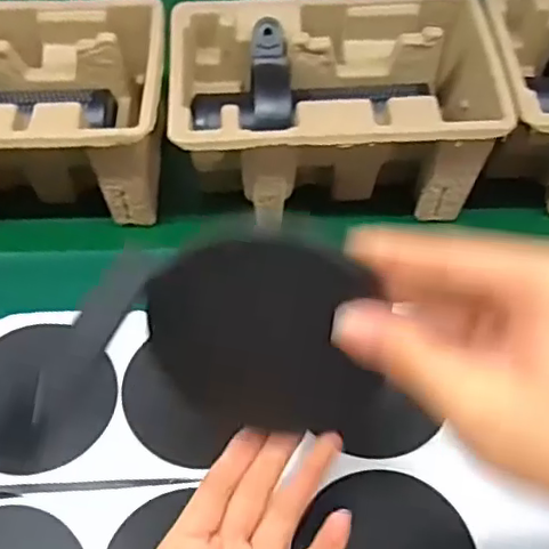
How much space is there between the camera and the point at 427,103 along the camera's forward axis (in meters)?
0.465

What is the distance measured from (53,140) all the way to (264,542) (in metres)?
0.291

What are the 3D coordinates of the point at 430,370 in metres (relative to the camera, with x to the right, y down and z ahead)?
(0.056, 0.035, 0.246)

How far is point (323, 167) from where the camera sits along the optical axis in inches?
20.86

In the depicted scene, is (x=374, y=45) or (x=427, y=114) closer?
(x=427, y=114)

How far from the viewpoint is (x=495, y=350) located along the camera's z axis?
238 mm

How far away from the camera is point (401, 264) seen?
254 millimetres

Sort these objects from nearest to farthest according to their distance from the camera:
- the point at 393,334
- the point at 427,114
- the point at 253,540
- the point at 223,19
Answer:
the point at 393,334
the point at 253,540
the point at 427,114
the point at 223,19

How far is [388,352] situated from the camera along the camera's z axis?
10.00 inches

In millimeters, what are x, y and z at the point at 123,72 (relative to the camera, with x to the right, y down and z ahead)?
(-116, -153, 533)

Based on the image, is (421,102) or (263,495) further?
(421,102)

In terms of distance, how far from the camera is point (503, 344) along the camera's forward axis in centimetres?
23.7

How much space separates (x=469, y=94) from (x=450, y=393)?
1.130ft

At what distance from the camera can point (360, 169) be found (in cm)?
53.3

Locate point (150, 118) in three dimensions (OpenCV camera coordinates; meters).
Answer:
(-0.082, -0.101, 0.457)

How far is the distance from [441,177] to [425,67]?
0.273 ft

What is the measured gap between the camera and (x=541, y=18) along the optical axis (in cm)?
53.0

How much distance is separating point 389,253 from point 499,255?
3.8 cm

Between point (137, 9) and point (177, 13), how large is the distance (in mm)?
32

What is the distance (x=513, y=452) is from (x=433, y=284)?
0.212ft

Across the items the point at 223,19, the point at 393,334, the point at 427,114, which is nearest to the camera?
the point at 393,334

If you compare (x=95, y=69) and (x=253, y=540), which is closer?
(x=253, y=540)

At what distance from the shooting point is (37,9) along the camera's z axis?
52.4 centimetres
